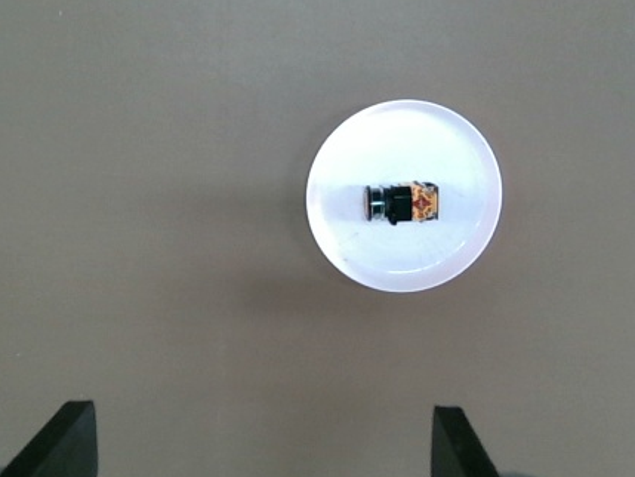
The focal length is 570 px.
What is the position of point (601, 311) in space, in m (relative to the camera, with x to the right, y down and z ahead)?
(0.289, 0.074, 0.590)

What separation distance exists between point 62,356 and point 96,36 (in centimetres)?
32.7

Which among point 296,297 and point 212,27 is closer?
point 212,27

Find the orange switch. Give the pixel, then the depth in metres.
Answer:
(403, 203), 0.531 metres

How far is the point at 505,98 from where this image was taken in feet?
1.770

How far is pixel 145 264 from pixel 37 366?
0.165m

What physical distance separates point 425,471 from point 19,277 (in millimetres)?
474

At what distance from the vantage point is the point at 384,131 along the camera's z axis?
54.4cm

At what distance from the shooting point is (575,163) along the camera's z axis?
55.4cm

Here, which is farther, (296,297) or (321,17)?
(296,297)

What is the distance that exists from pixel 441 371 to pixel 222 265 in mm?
251

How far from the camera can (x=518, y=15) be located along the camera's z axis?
52.1 cm

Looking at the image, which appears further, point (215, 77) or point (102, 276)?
point (102, 276)

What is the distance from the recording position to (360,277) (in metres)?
0.565

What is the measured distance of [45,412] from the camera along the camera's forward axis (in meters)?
0.614

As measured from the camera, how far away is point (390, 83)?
53.6 centimetres

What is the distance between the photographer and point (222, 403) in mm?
613

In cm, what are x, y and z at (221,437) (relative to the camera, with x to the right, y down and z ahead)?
(-10.3, 21.3, 62.2)
